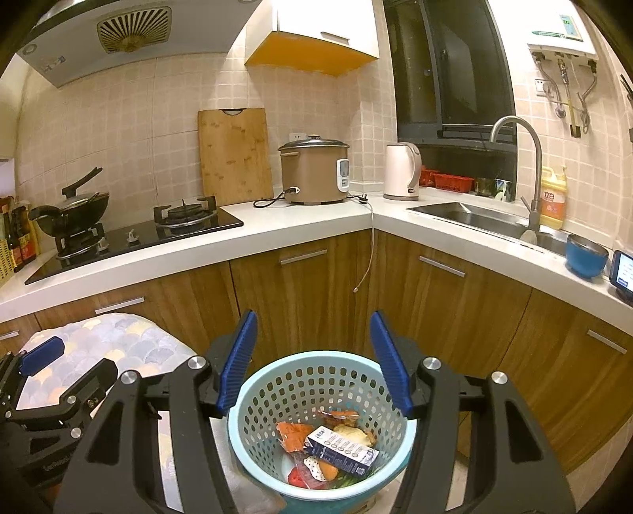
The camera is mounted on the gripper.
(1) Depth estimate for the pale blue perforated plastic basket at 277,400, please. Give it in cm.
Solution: Roughly 39.4 cm.
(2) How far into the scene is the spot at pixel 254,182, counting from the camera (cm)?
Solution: Roughly 102.5 cm.
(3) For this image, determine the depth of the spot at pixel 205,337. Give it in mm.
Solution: Roughly 576 mm.
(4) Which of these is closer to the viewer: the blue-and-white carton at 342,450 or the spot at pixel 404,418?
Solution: The spot at pixel 404,418.
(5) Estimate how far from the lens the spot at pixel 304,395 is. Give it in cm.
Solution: Roughly 42.9 cm.
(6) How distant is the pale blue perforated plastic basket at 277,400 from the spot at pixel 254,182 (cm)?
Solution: Roughly 89.3 cm.
